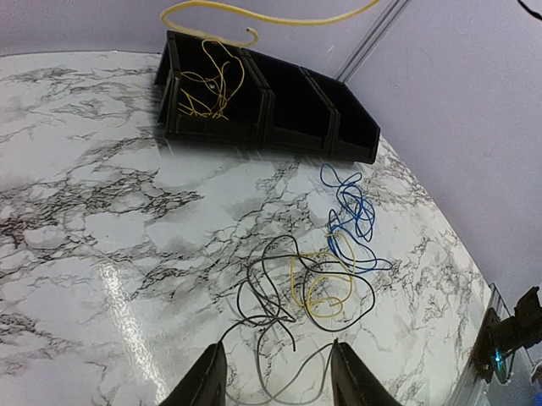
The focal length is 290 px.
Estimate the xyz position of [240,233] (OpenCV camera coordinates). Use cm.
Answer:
(-3.7, 2.5, 29.3)

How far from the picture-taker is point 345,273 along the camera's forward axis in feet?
1.08

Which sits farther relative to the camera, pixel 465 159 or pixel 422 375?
pixel 465 159

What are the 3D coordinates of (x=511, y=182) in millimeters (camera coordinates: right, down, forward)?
(552, -62, 515)

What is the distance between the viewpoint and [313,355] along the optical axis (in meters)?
0.25

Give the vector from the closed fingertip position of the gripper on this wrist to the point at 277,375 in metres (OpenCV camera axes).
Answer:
(0.000, 0.091, 0.126)

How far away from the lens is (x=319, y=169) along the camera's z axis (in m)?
0.44

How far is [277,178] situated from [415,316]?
0.894ft

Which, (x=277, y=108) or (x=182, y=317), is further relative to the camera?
(x=277, y=108)

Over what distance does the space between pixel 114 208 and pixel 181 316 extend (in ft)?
0.38

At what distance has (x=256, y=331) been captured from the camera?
236mm

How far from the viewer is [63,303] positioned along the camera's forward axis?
0.17 metres

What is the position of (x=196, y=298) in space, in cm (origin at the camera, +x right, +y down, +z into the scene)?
(-6.8, 7.6, 22.8)

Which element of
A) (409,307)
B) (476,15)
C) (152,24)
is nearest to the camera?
(409,307)

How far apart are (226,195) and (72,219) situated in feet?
0.54

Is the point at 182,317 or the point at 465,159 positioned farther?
the point at 465,159

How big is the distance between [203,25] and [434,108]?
22.70 inches

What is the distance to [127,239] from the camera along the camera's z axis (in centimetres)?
22.7

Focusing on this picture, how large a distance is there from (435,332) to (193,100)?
0.49m

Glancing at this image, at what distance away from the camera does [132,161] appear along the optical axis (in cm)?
27.7

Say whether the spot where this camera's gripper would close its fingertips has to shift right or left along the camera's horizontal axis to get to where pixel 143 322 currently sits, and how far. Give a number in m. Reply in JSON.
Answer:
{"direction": "left", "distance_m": 0.104}

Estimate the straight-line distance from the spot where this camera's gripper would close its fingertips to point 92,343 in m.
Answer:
0.16

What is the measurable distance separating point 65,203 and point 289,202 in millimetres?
254

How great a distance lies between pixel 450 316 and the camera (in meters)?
0.39

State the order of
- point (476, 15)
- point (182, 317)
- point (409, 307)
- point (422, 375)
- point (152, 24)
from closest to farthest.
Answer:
point (182, 317)
point (422, 375)
point (409, 307)
point (152, 24)
point (476, 15)

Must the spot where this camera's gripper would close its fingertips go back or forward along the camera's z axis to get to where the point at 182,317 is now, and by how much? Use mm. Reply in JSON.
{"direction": "forward", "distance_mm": 120}

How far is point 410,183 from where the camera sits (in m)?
0.61
